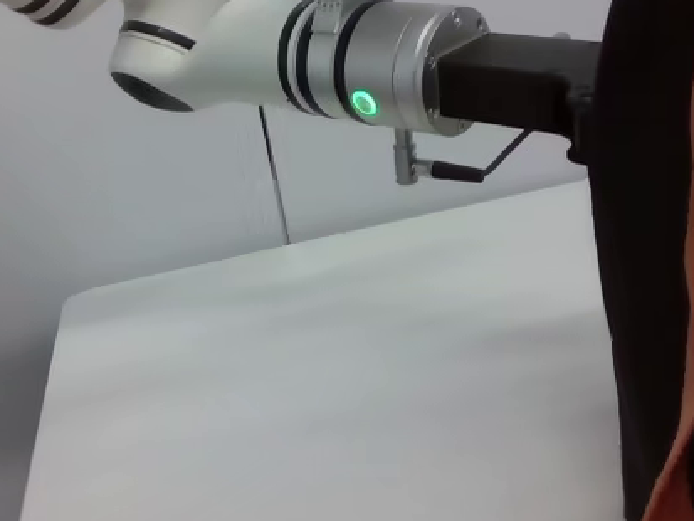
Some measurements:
The spot at 113,29: how much farther than the point at 667,241? Reply in plain English. Around 19 inches deeper.
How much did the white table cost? I can't tell its price from the photo.
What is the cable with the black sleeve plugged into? It is plugged into a metal connector on the underside of the robot arm's silver end section.
Taking depth into account, what's the distance between the point at 667,241 and the spot at 237,382? Reply in plain English. Looks like 13 inches.
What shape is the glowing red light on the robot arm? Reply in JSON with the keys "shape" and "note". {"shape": "ring", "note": "The glowing light is green, not red."}
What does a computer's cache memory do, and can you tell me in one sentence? It keeps frequently used data close to the processor so it can be reached faster than from main memory.
